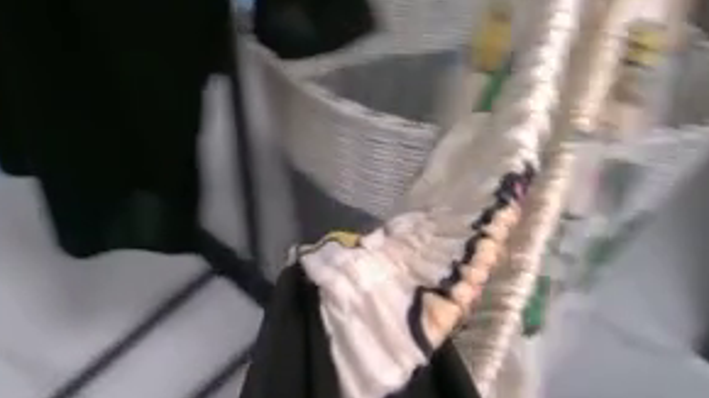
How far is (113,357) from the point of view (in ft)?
3.571

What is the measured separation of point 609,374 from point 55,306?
2.623 feet

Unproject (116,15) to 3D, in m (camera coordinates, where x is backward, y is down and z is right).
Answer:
(-0.613, -0.140, -0.184)

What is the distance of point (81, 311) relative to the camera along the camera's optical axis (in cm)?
113.3

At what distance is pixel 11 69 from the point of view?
24.81 inches

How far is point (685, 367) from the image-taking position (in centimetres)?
112.7

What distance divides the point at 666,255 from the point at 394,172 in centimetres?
63.9

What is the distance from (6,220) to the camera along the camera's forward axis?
122.1 cm

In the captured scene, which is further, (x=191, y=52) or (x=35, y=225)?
(x=35, y=225)

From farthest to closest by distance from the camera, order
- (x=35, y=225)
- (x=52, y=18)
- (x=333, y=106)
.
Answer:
(x=35, y=225) > (x=333, y=106) > (x=52, y=18)

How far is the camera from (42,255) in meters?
1.190

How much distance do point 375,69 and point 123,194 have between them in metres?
0.408

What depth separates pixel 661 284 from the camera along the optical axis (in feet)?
3.980

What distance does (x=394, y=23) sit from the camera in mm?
1013

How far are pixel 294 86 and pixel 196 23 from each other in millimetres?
185

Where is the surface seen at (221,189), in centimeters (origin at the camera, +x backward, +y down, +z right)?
(-128.1, -1.4, -21.8)

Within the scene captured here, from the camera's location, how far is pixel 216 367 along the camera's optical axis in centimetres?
108.9

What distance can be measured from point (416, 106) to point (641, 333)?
454mm

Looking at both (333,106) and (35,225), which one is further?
(35,225)

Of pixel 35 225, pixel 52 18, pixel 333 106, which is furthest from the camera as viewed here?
pixel 35 225

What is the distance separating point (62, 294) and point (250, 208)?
361mm

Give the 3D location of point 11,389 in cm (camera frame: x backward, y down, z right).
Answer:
(-104.5, 26.5, -48.2)
